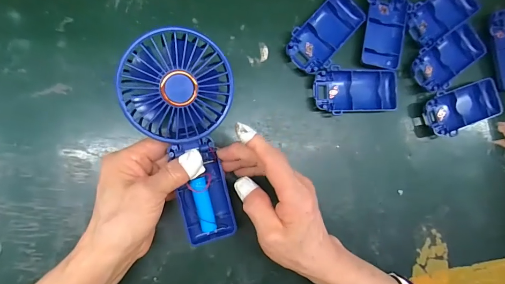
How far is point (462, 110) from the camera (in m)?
0.356
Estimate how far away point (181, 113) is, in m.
0.249
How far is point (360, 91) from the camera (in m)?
0.336
